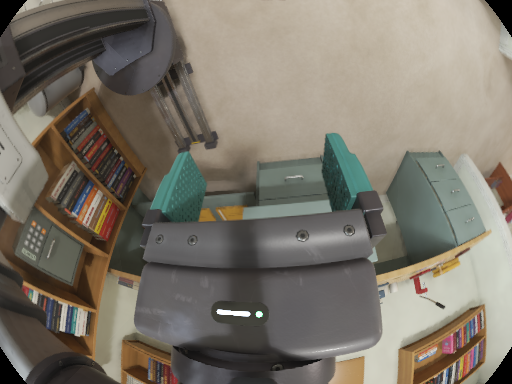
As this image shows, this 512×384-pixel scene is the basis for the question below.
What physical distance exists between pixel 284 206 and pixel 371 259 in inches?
13.06

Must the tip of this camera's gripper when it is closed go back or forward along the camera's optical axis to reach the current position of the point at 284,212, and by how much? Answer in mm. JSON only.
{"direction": "forward", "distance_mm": 455}

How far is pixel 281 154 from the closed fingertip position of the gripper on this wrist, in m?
1.089

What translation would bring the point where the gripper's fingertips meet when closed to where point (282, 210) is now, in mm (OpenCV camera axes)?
(86, 84, 461)

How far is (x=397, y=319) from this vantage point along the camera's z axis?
0.817 meters

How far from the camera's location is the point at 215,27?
56.1 centimetres

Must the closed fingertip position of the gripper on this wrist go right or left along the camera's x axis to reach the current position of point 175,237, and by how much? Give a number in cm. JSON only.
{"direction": "left", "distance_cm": 3.6}

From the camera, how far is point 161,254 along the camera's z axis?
66 mm

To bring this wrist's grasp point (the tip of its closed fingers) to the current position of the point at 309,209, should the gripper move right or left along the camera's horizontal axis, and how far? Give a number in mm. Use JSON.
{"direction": "right", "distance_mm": 174}

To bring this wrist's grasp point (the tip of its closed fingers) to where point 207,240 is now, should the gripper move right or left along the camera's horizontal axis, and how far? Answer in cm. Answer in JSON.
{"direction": "left", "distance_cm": 2.1}

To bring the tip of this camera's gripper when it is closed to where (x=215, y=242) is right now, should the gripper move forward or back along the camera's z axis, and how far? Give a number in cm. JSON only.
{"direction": "back", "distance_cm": 6.3}

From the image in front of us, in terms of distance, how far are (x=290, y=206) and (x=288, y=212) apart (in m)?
0.024

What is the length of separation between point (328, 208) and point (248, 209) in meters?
0.271

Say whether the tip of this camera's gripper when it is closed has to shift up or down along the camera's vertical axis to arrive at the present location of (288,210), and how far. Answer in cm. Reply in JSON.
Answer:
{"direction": "down", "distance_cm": 8.4}

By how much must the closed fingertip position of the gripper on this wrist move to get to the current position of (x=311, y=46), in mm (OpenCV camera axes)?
(259, -660, 495)

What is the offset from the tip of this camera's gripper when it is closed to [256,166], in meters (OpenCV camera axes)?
(0.002, -0.159, 1.147)

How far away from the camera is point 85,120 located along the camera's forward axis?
706 mm

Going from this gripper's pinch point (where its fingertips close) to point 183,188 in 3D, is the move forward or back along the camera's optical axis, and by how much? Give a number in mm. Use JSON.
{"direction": "back", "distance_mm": 19}

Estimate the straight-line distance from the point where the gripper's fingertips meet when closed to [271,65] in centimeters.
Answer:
83.9

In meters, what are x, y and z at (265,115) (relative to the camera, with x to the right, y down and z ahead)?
(0.054, -0.432, 0.954)
